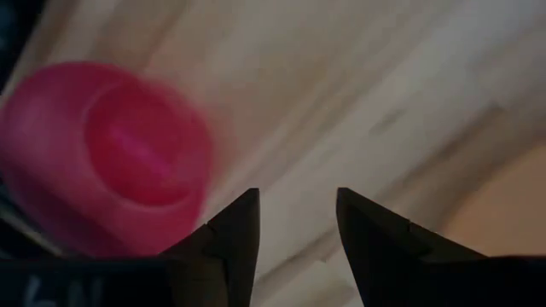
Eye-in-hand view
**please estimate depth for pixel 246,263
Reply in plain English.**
Relative to the camera, pixel 246,263 sits at a depth of 78 mm.

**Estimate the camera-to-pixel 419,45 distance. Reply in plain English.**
The distance from the camera to pixel 419,45 is 151 mm.

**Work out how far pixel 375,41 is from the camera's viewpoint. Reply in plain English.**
The distance between the lens and pixel 375,41 is 152 mm.

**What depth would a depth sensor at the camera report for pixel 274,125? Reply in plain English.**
The z-distance from the camera to pixel 274,125 is 172 mm.

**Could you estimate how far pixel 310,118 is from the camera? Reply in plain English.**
The distance between the lens and pixel 310,118 is 169 mm.

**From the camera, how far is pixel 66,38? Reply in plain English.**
Pixel 66,38 sits 164 mm from the camera.

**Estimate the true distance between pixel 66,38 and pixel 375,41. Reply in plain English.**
Taking depth into account, pixel 66,38 and pixel 375,41 are 181 mm apart.

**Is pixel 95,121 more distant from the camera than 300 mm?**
No

